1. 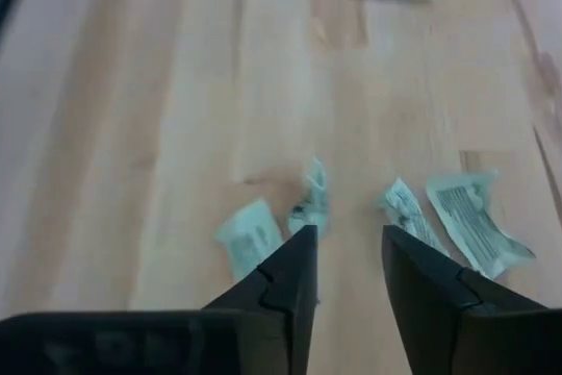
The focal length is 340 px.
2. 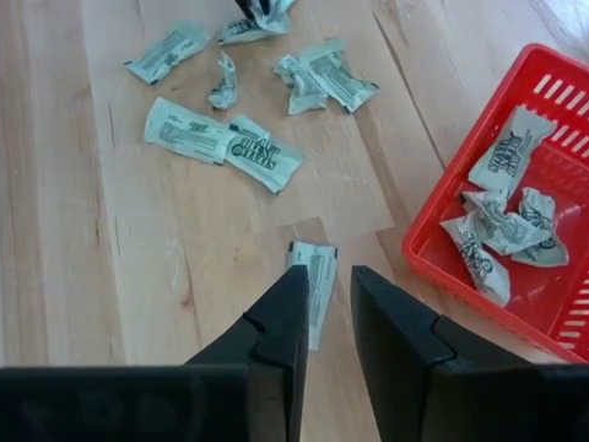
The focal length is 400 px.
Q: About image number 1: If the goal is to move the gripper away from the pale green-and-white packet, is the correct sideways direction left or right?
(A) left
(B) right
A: A
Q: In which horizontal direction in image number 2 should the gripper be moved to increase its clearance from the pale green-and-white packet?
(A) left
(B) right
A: B
